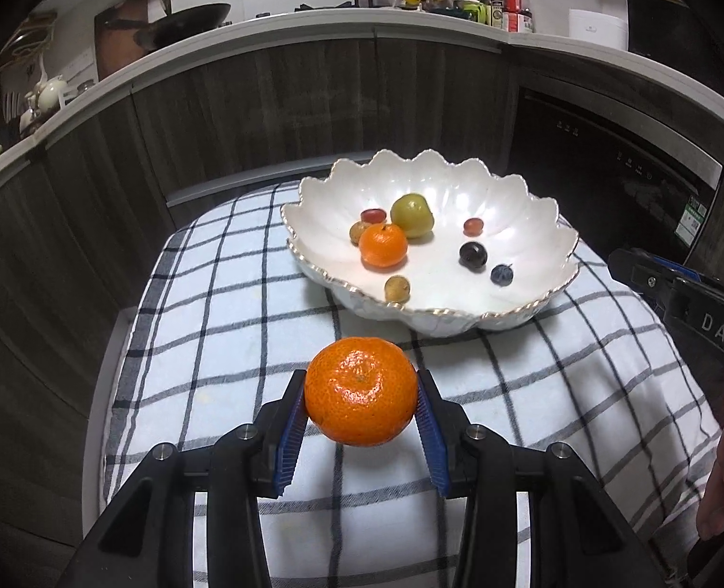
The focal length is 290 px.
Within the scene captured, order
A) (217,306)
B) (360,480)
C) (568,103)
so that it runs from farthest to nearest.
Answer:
(568,103) → (217,306) → (360,480)

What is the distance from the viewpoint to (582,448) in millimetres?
145

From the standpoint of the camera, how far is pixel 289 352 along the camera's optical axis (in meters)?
0.225

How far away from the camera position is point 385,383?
0.097 meters

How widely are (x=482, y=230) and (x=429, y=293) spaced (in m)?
0.131

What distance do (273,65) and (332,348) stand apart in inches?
26.70

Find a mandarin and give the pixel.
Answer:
[361,391]

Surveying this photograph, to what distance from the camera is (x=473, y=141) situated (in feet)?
2.381

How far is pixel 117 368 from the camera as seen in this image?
0.723 m

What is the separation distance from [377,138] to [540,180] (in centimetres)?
45.0

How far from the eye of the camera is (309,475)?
15.6 cm

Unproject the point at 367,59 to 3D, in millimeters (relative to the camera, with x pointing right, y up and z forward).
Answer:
(14, 546, 522)

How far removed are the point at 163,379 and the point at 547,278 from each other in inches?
13.57

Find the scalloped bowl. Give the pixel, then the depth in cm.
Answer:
(522, 226), 29.3 cm

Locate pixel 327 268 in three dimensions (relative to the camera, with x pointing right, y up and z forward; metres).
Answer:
(-0.031, 0.022, 0.258)

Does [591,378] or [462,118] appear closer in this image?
[591,378]

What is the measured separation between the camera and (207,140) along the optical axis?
1.856ft

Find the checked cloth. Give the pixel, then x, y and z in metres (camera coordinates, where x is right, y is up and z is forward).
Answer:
[222,322], at (-0.129, -0.025, 0.248)

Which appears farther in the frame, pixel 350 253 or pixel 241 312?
pixel 350 253

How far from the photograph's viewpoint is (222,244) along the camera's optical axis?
0.333 meters
